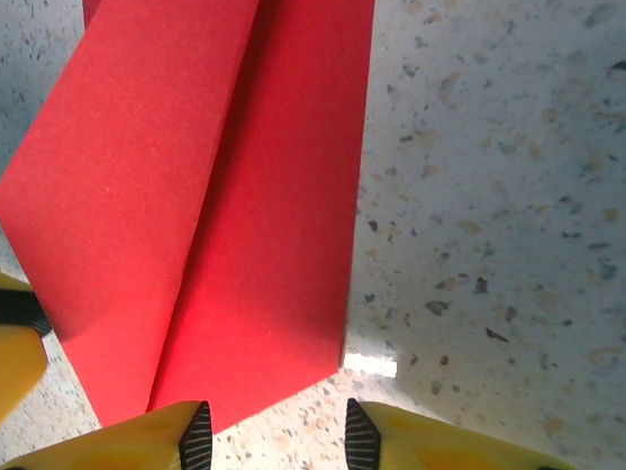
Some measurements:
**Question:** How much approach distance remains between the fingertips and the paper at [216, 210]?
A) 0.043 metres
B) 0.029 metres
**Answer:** A

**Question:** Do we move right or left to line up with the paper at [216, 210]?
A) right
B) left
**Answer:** B

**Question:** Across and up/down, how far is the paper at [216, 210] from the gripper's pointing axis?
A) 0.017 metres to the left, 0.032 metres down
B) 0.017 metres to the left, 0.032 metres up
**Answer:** B

